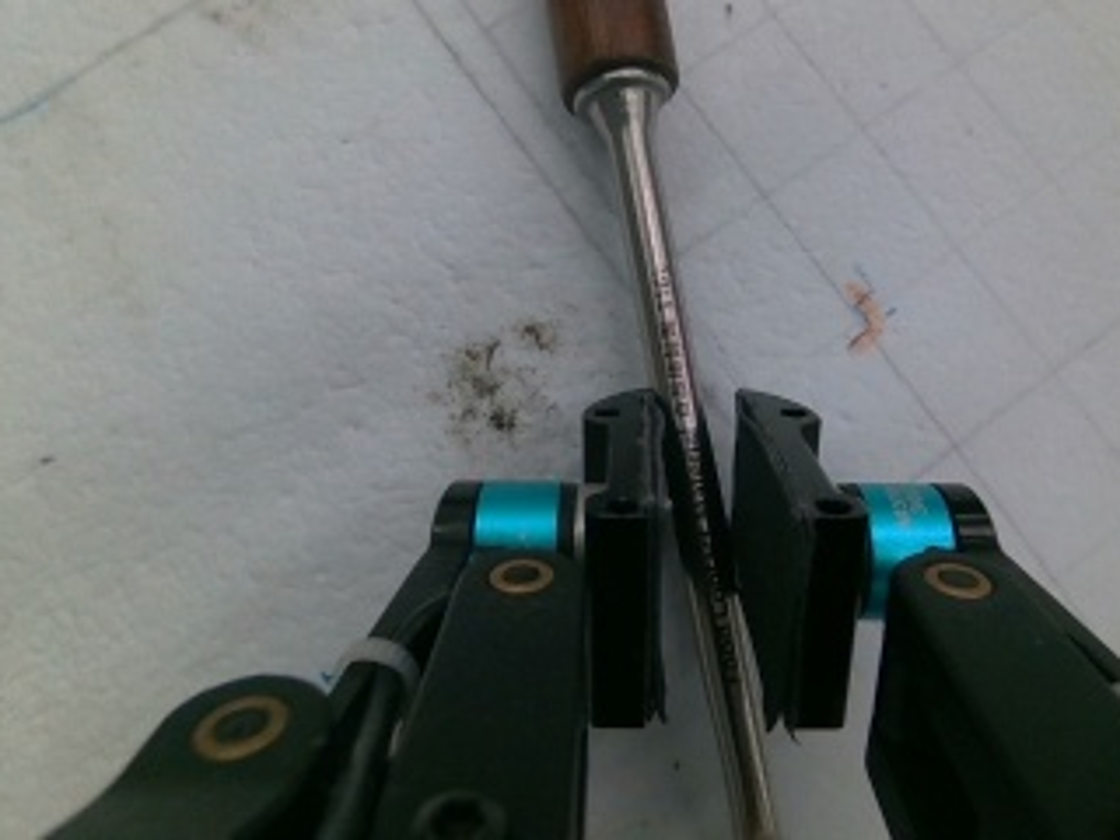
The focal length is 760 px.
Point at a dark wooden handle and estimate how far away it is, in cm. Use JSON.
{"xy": [621, 43], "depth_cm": 10.4}
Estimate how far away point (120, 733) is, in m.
0.108
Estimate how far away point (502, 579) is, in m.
0.068
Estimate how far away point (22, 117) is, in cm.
11.8
